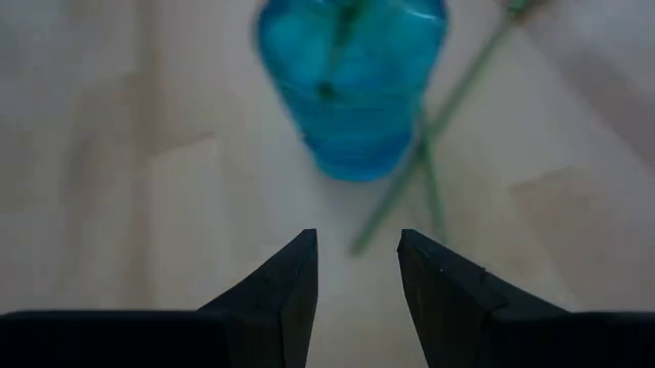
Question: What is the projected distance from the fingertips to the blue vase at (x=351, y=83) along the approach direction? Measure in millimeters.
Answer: around 17 mm

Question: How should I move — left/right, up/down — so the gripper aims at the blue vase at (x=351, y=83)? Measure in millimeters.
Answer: left 4 mm, up 49 mm

